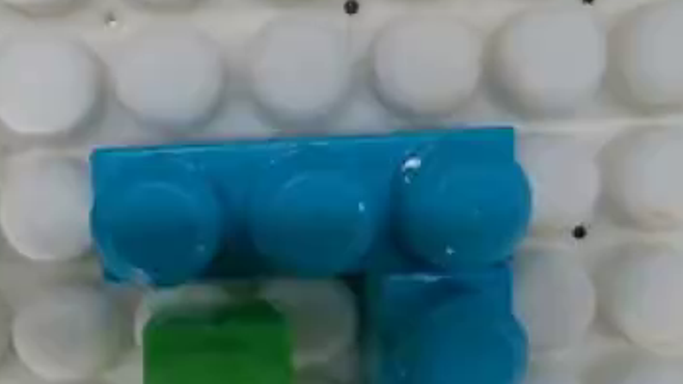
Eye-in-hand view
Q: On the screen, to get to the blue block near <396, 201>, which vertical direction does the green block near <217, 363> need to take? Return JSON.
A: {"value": "up"}
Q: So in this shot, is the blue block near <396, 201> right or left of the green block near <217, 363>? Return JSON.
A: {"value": "right"}
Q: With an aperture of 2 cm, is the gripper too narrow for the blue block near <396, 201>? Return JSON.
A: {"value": true}
